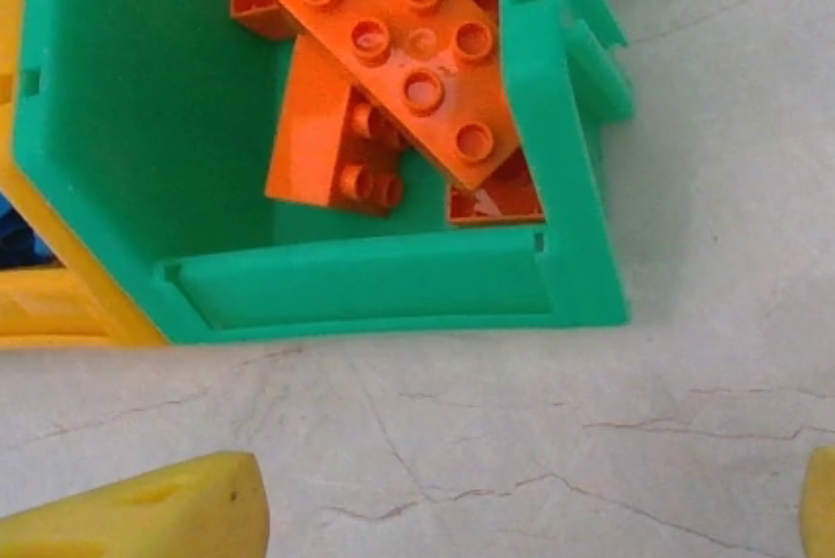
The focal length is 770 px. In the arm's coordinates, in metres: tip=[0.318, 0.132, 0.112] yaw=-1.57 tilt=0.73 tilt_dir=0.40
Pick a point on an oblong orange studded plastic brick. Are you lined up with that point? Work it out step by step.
Oblong orange studded plastic brick: pixel (407, 36)
Going straight down, the gripper lands at: (666, 421)
Offset right in the image: about -0.045 m
Offset up in the image: about 0.086 m
Image right, in the arm's axes = (cos(yaw), sin(yaw)) = (cos(-1.57), sin(-1.57)) = (0.001, -1.000)
Image up, in the arm's axes = (-sin(yaw), cos(yaw)) = (1.000, 0.001)
Move = offset right * image right + offset up * image up = -0.045 * (0.001, -1.000) + 0.086 * (1.000, 0.001) = (0.086, 0.045) m
Target = tip + move = (0.318, 0.132) + (0.086, 0.045) = (0.404, 0.177) m
Distance to move = sqrt(0.086^2 + 0.045^2) = 0.097 m
Lined up (within 0.02 m)? 0.097 >= 0.02, so no
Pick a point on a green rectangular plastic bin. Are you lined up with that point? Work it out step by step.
Green rectangular plastic bin: pixel (147, 98)
Going straight down, the gripper lands at: (666, 421)
Offset right in the image: about -0.111 m
Offset up in the image: about 0.077 m
Image right, in the arm's axes = (cos(yaw), sin(yaw)) = (cos(-1.57), sin(-1.57)) = (0.001, -1.000)
Image up, in the arm's axes = (-sin(yaw), cos(yaw)) = (1.000, 0.001)
Move = offset right * image right + offset up * image up = -0.111 * (0.001, -1.000) + 0.077 * (1.000, 0.001) = (0.077, 0.111) m
Target = tip + move = (0.318, 0.132) + (0.077, 0.111) = (0.395, 0.243) m
Distance to move = sqrt(0.077^2 + 0.111^2) = 0.135 m
Lined up (within 0.02 m)? 0.135 >= 0.02, so no
